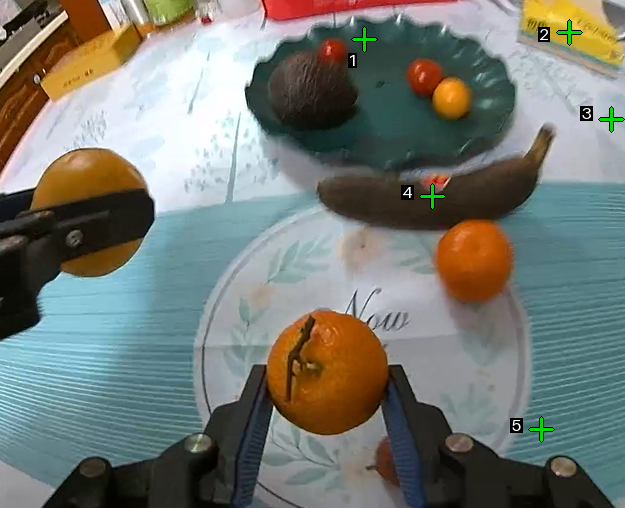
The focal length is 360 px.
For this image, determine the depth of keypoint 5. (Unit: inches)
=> 6 inches.
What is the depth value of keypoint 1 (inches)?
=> 13 inches.
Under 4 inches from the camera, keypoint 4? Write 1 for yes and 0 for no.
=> 0
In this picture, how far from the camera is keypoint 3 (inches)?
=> 10 inches.
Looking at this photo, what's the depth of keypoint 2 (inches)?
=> 11 inches.
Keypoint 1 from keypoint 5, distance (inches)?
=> 15 inches.
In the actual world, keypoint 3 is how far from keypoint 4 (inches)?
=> 10 inches.
